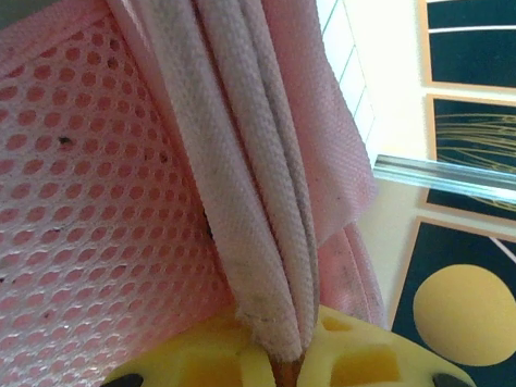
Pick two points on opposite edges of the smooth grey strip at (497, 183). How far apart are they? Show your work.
True span ≈ 5.1 cm
Endpoints: (495, 199), (499, 173)
Apparent span = √((499 − 495)² + (199 − 173)²) = 26 px
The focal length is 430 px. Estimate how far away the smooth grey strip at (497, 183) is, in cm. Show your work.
Depth = focal length × true span ÷ apparent span = 430 × 5.1 ÷ 26 = 84.3 cm
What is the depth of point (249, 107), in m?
0.070
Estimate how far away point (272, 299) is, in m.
0.073
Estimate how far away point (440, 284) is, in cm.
80.8
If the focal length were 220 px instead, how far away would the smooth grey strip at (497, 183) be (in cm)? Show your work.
Depth = focal length × true span ÷ apparent span = 220 × 5.1 ÷ 26 = 43.2 cm
